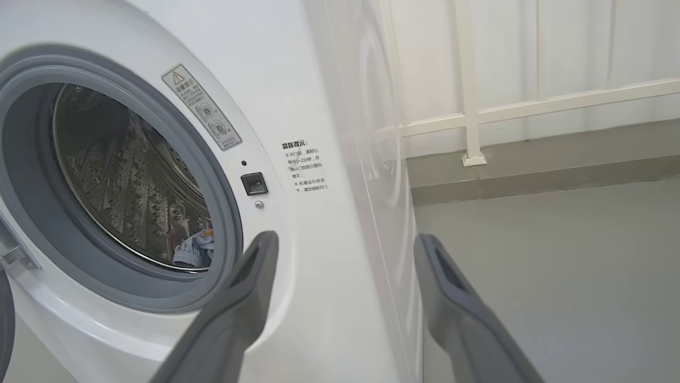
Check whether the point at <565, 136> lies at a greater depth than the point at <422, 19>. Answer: Yes.
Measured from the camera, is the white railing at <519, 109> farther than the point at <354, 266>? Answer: Yes.
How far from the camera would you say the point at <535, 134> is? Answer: Approximately 35.1 inches.
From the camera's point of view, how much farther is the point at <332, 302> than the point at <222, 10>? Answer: Approximately 4.1 inches.
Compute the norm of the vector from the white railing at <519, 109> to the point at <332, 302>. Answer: Approximately 28.4 inches.
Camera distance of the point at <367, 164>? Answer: Approximately 11.9 inches.
